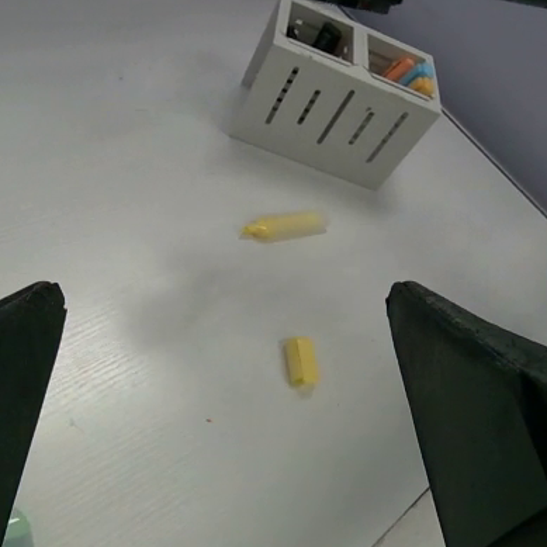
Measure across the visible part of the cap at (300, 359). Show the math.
Actual span ≈ 4.5 cm
Edge pixels: (296, 336), (306, 390)
Span in the image = √((306 - 296)² + (390 - 336)²) = 55 px
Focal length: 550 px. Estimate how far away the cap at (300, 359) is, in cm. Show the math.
Distance = focal length · actual span / span in the image = 550 · 4.5 / 55 = 45.0 cm
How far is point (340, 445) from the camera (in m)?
0.444
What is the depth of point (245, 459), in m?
0.408
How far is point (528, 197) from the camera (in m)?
0.776
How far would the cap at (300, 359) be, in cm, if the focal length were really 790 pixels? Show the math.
Distance = focal length · actual span / span in the image = 790 · 4.5 / 55 = 64.6 cm
